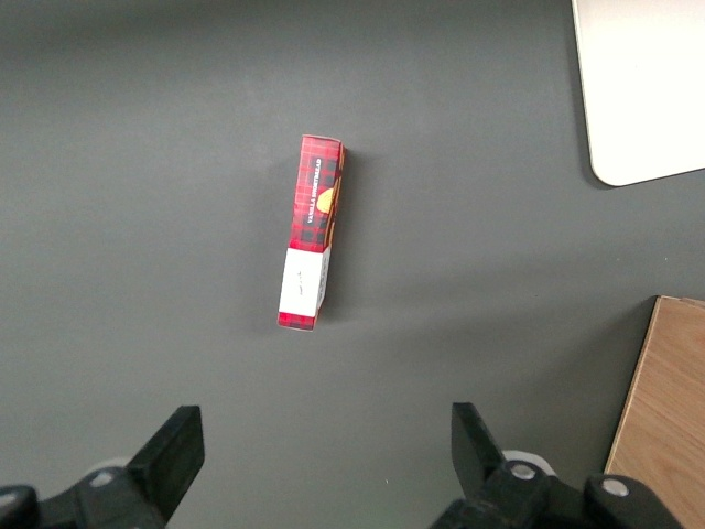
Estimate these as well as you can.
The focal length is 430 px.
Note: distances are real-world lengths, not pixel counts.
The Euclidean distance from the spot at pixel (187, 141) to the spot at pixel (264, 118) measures 11 centimetres.
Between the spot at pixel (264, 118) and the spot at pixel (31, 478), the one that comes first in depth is the spot at pixel (264, 118).
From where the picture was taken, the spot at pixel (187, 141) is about 55 centimetres away.
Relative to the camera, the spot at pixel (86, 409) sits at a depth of 62 centimetres.
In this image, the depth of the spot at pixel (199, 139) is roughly 55 centimetres.
